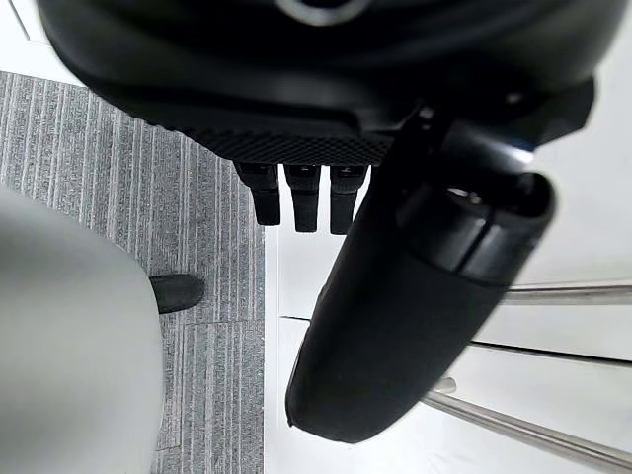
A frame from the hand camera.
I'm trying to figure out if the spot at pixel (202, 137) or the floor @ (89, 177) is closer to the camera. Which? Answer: the spot at pixel (202, 137)
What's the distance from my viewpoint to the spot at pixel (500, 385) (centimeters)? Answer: roughly 15.8 cm
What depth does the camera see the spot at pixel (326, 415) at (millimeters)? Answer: roughly 64 mm
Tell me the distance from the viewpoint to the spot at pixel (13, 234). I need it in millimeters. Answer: roughly 121 mm
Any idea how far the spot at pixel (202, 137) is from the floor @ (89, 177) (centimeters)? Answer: roughly 61.1 cm
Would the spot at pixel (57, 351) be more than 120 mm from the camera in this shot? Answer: no
